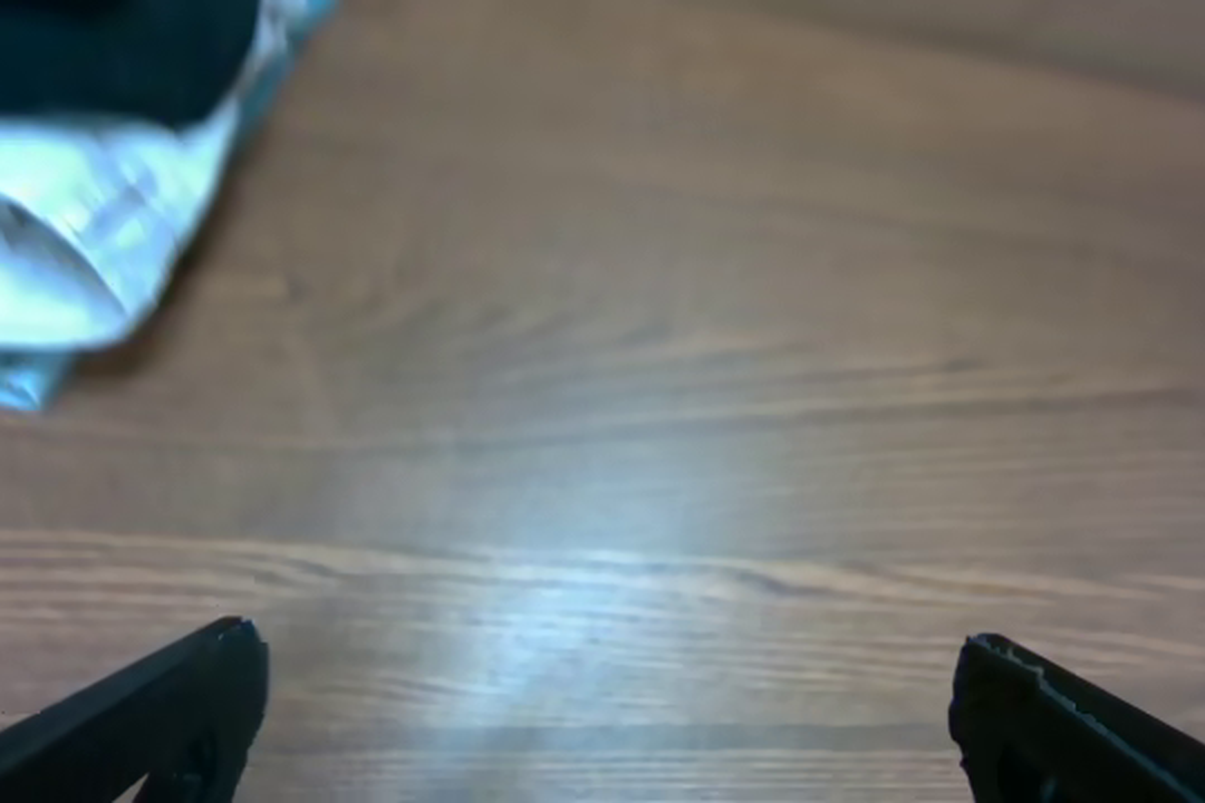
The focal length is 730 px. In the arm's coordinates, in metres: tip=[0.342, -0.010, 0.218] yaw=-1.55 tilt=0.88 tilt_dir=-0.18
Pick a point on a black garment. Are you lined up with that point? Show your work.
Black garment: pixel (3, 56)
Where the gripper would land, going straight down: (479, 690)
Error right in the picture ~ -0.182 m
Error up in the picture ~ 0.195 m
Picture right, in the arm's axes = (cos(yaw), sin(yaw)) = (cos(-1.55), sin(-1.55)) = (0.021, -1.000)
Picture up, in the arm's axes = (-sin(yaw), cos(yaw)) = (1.000, 0.021)
Move = error right * picture right + error up * picture up = -0.182 * (0.021, -1.000) + 0.195 * (1.000, 0.021) = (0.191, 0.186) m
Target = tip + move = (0.342, -0.010) + (0.191, 0.186) = (0.533, 0.176) m
Distance to move = sqrt(0.191**2 + 0.186**2) = 0.267 m
Lined up (within 0.02 m)? 0.267 >= 0.02, so no
